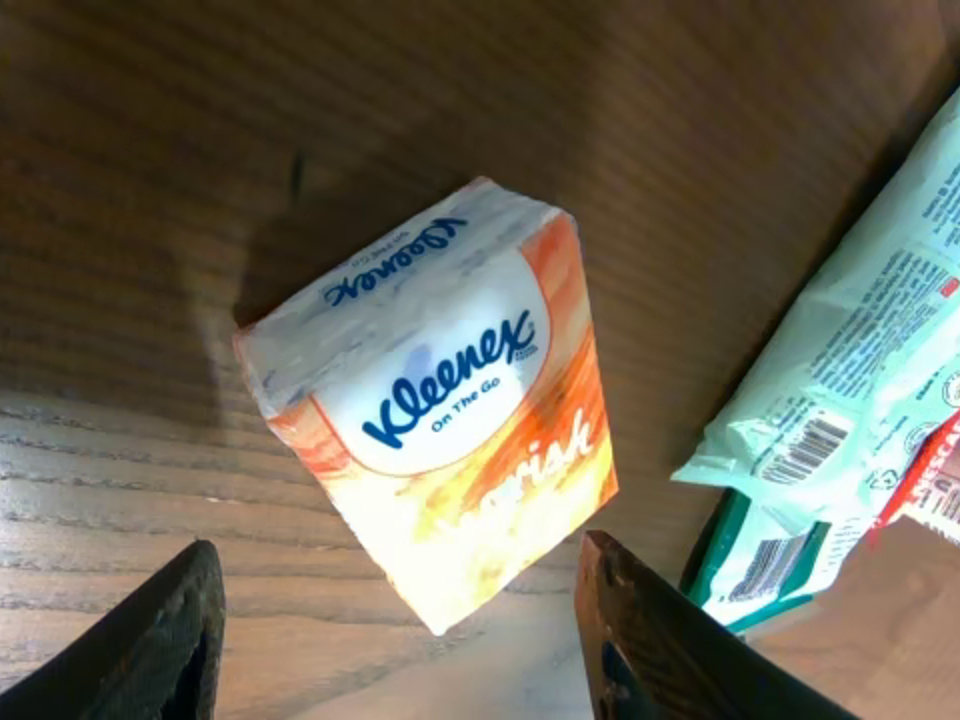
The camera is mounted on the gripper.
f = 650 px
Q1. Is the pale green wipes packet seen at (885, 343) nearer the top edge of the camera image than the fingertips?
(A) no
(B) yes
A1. B

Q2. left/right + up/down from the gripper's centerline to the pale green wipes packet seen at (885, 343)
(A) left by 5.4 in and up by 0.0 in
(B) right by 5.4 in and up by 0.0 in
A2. B

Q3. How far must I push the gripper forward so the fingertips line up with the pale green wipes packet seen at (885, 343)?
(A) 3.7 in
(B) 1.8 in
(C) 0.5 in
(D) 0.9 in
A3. A

